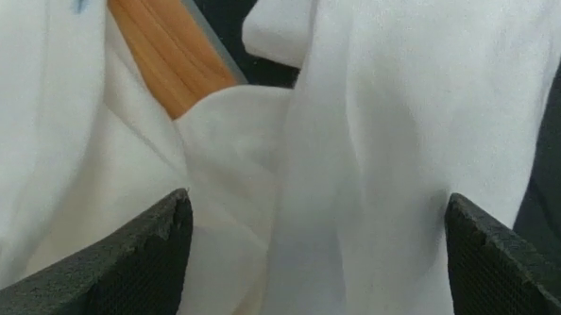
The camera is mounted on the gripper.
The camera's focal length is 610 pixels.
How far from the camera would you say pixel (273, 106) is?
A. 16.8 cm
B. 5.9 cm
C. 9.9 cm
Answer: A.
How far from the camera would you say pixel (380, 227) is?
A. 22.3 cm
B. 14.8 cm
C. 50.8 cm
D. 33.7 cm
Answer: B.
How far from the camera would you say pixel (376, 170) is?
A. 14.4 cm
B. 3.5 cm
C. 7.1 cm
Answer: A.
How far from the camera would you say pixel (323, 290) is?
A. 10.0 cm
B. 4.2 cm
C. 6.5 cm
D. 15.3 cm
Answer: D.
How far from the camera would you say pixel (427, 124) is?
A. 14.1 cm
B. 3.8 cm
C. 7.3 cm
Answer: A.
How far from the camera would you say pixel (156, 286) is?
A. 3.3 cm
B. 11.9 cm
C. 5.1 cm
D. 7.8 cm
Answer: B.
